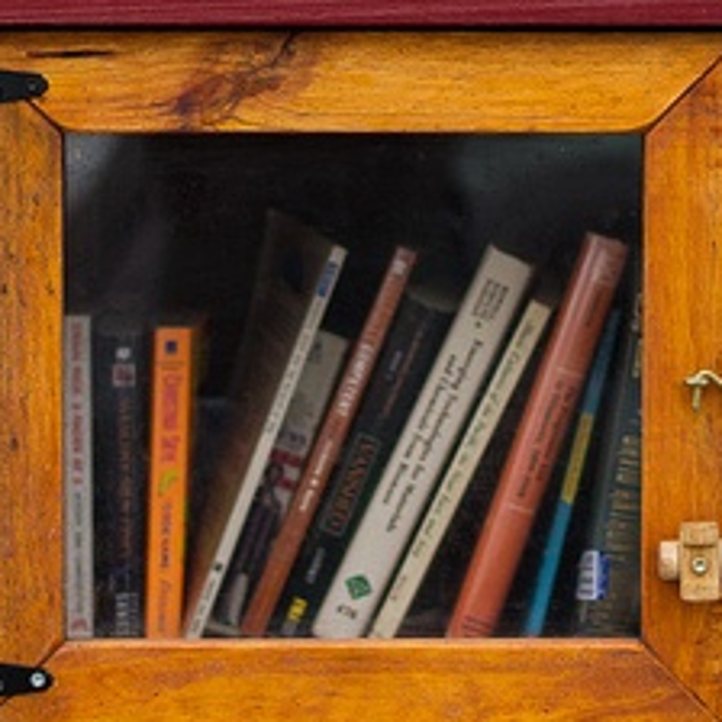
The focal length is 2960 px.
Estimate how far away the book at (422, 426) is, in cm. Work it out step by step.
Edge pixels: (512, 256), (332, 640)
Real size ~ 33.5 cm
Size in the image = sqrt((512 - 332)**2 + (640 - 256)**2) = 424 px
Depth = focal length * real size / size in the image = 2960 * 33.5 / 424 = 233.9 cm
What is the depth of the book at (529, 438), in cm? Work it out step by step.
Edge pixels: (611, 239), (468, 640)
Real size ~ 33.4 cm
Size in the image = sqrt((611 - 468)**2 + (640 - 239)**2) = 426 px
Depth = focal length * real size / size in the image = 2960 * 33.4 / 426 = 232.1 cm
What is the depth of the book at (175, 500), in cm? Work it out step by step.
Edge pixels: (177, 323), (161, 641)
Real size ~ 24.9 cm
Size in the image = sqrt((177 - 161)**2 + (641 - 323)**2) = 318 px
Depth = focal length * real size / size in the image = 2960 * 24.9 / 318 = 231.8 cm
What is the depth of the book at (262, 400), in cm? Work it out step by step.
Edge pixels: (305, 224), (200, 637)
Real size ~ 33.7 cm
Size in the image = sqrt((305 - 200)**2 + (637 - 224)**2) = 426 px
Depth = focal length * real size / size in the image = 2960 * 33.7 / 426 = 234.2 cm
